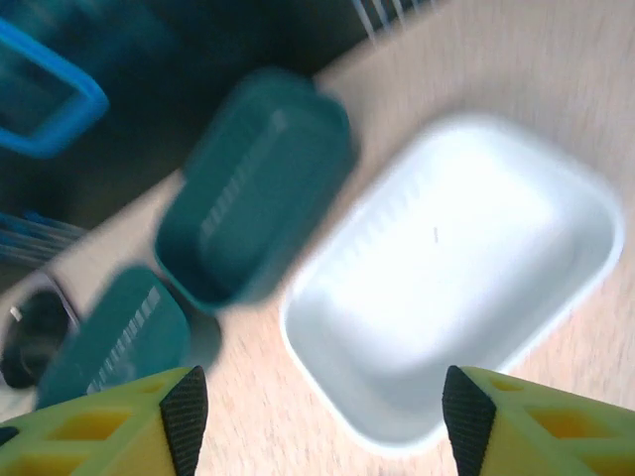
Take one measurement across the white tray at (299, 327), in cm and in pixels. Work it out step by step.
Physical size ≈ 27.9 cm
Opposite edges: (322, 395), (565, 153)
Apparent size = sqrt((565 - 322)^2 + (395 - 153)^2) = 343 px
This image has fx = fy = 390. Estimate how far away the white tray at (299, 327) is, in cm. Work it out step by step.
Distance from the camera = focal length * physical size / apparent size = 390 * 27.9 / 343 = 31.7 cm
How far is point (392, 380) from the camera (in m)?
0.334
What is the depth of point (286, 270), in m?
0.405
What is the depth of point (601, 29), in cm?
32.9
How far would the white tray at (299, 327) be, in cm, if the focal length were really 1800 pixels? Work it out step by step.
Distance from the camera = focal length * physical size / apparent size = 1800 * 27.9 / 343 = 146.4 cm
